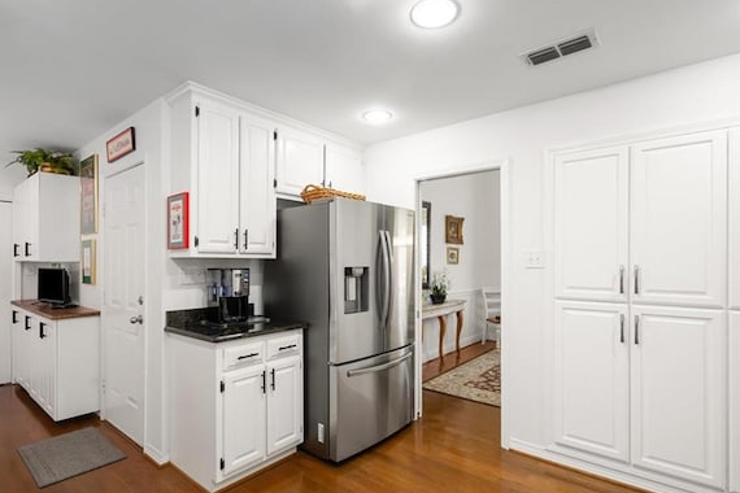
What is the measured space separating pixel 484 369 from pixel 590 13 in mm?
4090

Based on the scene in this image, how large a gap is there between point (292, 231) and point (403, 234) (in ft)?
3.05

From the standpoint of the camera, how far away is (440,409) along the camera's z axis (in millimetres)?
3726

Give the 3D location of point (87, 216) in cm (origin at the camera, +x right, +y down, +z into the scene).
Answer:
(-275, -30, 384)

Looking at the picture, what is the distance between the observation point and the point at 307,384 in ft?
9.53

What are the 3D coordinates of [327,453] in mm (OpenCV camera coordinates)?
(-294, 1449, 2725)

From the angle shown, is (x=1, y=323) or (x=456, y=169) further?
(x=1, y=323)

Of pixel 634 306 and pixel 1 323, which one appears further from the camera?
pixel 1 323

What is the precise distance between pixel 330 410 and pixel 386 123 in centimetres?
229

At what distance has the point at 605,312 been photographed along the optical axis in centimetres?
254

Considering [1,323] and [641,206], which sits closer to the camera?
[641,206]

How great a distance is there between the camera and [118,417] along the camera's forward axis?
3.26 meters

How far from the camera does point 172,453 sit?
2.70m

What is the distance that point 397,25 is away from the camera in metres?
1.91

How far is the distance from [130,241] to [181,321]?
87cm

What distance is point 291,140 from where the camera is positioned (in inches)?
127

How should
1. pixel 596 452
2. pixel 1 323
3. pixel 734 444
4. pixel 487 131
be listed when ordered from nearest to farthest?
1. pixel 734 444
2. pixel 596 452
3. pixel 487 131
4. pixel 1 323

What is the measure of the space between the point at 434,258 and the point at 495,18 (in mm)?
4024

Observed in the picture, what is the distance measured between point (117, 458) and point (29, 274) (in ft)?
10.3

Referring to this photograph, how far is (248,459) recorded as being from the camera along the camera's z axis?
2496 millimetres

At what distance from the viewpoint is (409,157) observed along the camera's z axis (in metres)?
3.59

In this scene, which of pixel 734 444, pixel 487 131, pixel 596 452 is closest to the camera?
pixel 734 444

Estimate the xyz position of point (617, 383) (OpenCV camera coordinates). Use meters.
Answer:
(1.59, 0.88, 2.48)
